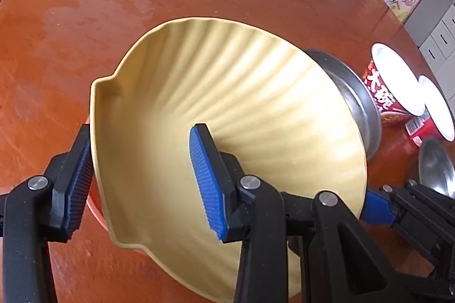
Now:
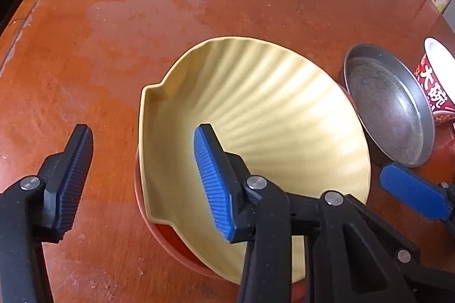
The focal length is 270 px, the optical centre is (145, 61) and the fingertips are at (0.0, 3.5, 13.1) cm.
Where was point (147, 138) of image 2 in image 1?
[100, 134]
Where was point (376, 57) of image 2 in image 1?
[321, 62]
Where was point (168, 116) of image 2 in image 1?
[126, 113]
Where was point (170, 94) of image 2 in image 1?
[125, 88]
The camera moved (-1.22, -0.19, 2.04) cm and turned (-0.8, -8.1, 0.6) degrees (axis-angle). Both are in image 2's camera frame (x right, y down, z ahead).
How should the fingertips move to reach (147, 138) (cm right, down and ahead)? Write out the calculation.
Match in image 1: (100, 134)
Lens distortion: too large to triangulate
Depth ~ 13.6 cm
Right of the camera = (x - centre x) * depth / focal length = (147 - 145) * 13.6 / 270 = 0.1 cm
Down from the camera = (y - centre y) * depth / focal length = (138 - 61) * 13.6 / 270 = 3.9 cm
Offset = (right, down, depth) - fingertips = (0.1, 3.9, 13.6) - (0.0, 3.5, 13.1) = (0.1, 0.4, 0.5) cm
Between the fingers? yes
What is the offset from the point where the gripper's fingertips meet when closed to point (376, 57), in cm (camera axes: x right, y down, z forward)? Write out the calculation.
Match in image 1: (321, 62)
Lens distortion: too large to triangulate
Depth ~ 21.1 cm
Right of the camera ~ 24.7 cm
Down from the camera ~ -0.4 cm
Offset = (right, down, depth) - fingertips = (24.7, -0.4, 21.1) - (0.0, 3.5, 13.1) = (24.7, -3.9, 8.0) cm
Between the fingers? no
